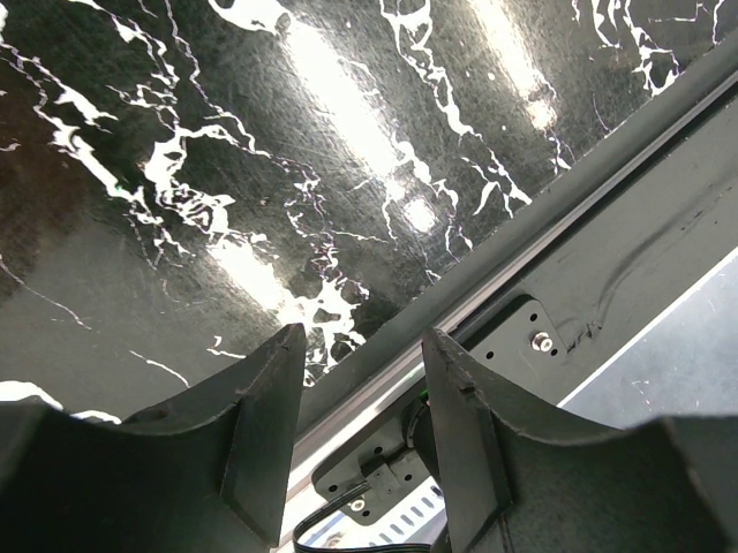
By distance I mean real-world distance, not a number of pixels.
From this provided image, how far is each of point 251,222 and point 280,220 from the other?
1.5 cm

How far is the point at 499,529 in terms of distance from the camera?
0.069 m

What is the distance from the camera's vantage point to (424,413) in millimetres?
291

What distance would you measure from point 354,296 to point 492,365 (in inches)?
4.71

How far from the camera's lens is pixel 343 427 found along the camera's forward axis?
30.5 cm

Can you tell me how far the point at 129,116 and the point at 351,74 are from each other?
0.106 m

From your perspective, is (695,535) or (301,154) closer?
(695,535)

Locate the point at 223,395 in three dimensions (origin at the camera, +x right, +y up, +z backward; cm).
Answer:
(-2.8, -2.2, -8.6)

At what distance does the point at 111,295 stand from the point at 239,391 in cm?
17.1

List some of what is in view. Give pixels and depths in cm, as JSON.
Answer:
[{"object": "metal rail", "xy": [554, 277], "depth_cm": 31.6}]

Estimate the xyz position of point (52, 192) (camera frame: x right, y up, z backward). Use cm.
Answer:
(-14.4, 4.0, -20.1)

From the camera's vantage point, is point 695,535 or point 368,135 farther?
point 368,135

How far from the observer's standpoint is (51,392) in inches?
9.07

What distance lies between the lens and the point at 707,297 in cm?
37.6

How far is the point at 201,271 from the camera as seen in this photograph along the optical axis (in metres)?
0.234

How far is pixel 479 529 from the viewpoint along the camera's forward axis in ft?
0.264

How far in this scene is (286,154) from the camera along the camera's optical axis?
0.229m

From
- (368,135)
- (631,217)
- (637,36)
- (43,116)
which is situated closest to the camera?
(43,116)
